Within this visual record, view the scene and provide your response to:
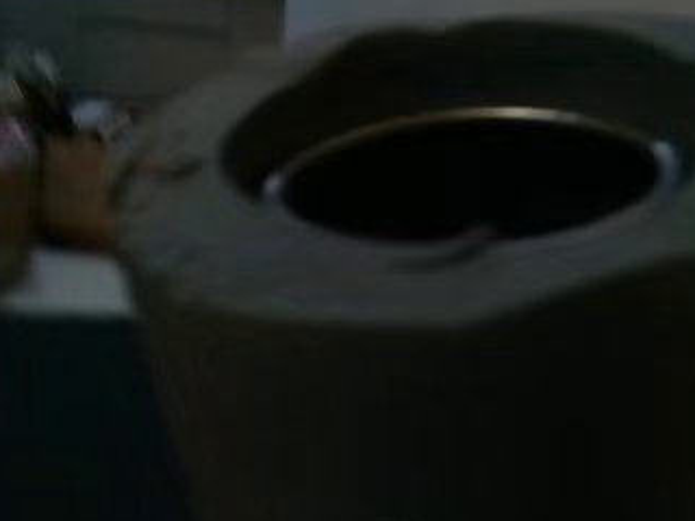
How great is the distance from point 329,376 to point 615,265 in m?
0.019

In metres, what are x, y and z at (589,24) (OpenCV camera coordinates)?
(0.023, -0.022, 0.084)

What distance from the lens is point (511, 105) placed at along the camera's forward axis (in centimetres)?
8.9

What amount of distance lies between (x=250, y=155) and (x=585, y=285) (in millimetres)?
37

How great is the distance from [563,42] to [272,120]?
0.095 feet

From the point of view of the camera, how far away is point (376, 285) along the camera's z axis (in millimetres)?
56

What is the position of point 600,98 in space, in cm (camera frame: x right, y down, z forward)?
(2.4, -1.5, 8.4)

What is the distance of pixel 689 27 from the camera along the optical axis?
8.3 centimetres

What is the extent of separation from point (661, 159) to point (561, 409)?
2.9cm

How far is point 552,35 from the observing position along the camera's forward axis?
0.086 m

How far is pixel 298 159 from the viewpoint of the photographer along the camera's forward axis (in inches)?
3.30

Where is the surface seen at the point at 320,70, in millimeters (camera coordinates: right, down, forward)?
(-2, -18, 86)

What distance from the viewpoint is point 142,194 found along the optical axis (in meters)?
0.069

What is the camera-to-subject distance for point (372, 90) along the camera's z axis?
8.9 centimetres

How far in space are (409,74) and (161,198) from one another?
0.109 feet

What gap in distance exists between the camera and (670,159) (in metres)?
0.074

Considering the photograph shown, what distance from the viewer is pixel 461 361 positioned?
5.4 centimetres
